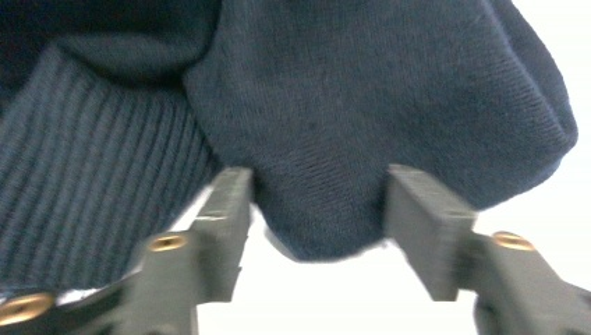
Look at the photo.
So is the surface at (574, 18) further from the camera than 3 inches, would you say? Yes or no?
Yes
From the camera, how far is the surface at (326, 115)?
The camera is 4 inches from the surface at (326, 115).
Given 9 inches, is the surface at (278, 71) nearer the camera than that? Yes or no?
Yes
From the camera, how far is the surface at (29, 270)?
4 inches or so.
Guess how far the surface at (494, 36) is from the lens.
It's 4 inches away.
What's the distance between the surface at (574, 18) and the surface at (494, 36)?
Somewhere around 6 inches.
